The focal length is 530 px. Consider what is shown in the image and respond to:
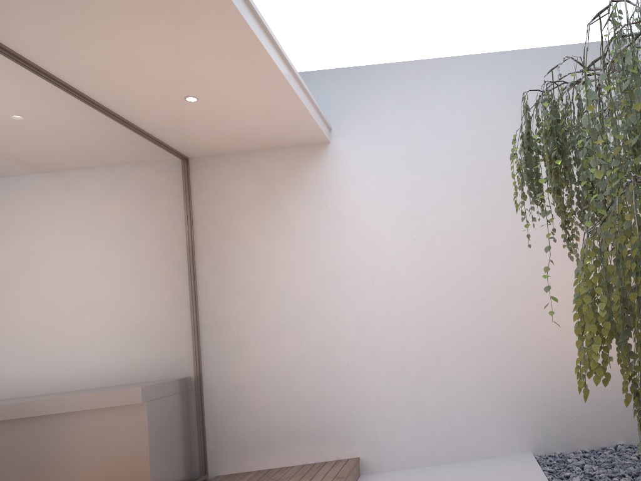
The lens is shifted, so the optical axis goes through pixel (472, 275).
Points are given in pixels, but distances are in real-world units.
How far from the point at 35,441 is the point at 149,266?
4.42 feet

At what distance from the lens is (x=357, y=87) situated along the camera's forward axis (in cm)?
422

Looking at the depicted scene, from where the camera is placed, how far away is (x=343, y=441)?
3997mm

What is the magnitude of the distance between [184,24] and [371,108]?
1852mm

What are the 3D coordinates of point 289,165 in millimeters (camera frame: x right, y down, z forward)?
(-1432, -872, 4159)

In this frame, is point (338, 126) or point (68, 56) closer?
point (68, 56)

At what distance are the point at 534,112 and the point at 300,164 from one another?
1.91m

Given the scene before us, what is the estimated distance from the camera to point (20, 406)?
2344 millimetres

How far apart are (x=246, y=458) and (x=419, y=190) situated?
2409 mm

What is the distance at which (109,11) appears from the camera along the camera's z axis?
2296 mm

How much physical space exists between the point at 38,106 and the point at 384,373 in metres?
2.63

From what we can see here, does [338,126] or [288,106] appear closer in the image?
[288,106]

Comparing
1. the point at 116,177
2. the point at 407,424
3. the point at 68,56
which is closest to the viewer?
the point at 68,56

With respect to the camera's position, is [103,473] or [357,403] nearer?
[103,473]

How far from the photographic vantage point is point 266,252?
410 cm

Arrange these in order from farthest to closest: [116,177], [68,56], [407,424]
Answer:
[407,424] > [116,177] > [68,56]

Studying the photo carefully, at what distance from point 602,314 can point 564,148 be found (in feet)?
3.03

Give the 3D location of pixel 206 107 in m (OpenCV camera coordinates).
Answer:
(-1.67, -1.06, 3.32)

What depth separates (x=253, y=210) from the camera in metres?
4.12

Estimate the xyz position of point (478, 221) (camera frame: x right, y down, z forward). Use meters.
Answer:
(0.07, -0.43, 4.16)

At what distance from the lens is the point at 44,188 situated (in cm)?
261

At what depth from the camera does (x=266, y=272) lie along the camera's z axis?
161 inches

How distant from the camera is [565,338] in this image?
162 inches
